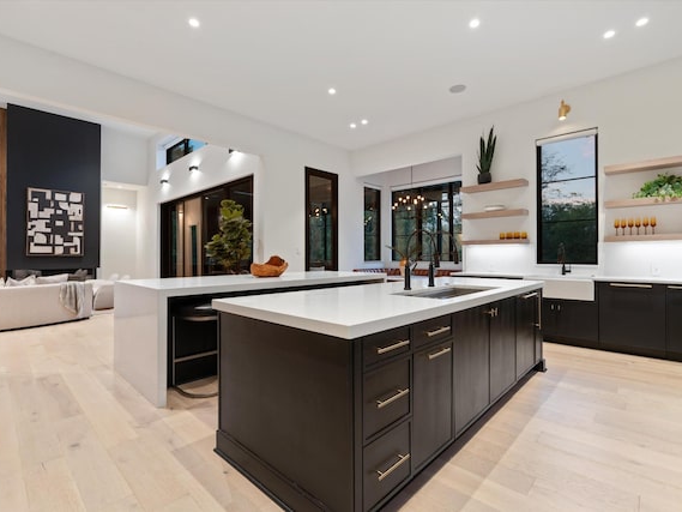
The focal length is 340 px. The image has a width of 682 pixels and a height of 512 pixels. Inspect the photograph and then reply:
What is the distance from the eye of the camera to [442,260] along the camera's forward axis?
690 cm

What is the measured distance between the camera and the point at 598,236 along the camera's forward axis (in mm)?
4386

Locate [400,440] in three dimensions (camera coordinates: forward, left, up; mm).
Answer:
(1522, -267, -819)

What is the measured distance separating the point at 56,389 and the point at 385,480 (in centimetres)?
303

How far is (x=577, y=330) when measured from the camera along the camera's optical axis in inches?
163

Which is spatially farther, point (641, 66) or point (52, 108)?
point (52, 108)

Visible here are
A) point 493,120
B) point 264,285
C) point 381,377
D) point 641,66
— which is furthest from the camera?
point 493,120

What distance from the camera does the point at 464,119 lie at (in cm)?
559

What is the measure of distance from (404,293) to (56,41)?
434cm

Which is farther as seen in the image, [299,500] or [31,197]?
[31,197]

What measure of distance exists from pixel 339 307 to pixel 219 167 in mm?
6029

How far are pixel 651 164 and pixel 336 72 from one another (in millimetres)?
3815

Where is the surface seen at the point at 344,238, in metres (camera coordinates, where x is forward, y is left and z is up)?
(7.16, -0.08, 0.37)

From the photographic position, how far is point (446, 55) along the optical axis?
12.6 ft

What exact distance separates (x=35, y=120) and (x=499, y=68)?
29.5 ft

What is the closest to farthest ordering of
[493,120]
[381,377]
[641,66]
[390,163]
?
[381,377], [641,66], [493,120], [390,163]

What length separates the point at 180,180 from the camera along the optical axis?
8.17m

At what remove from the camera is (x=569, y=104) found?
4.59m

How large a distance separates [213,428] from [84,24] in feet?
12.7

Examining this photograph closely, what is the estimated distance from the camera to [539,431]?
2.19 m

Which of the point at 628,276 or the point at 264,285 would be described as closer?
the point at 264,285

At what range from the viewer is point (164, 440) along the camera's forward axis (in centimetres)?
213

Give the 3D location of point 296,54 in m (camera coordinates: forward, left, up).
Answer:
(3.86, 0.49, 2.25)
